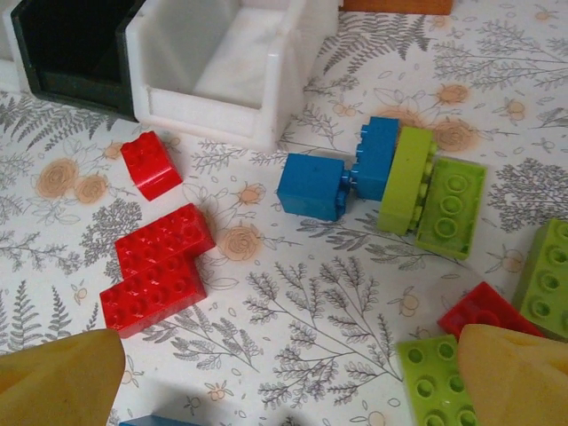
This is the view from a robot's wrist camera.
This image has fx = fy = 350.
distance from camera to point <322, 192>? (in inches)
Answer:
8.6 in.
how far is it the blue brick located at <311, 186> to the lime green brick located at <450, 206>
(in inches)
Answer:
3.6 in.
What is the depth value of point <294, 128>? (in inches)
Answer:
11.1 in.
depth of point <552, 183>
(in inches)
Answer:
8.9 in.
Give the depth of the lime green brick located at <450, 206> relative to the camera. (in inches)
Answer:
8.7 in.
Which is the far one, point <373, 406> or point <28, 337>?
Answer:
Point <28, 337>.
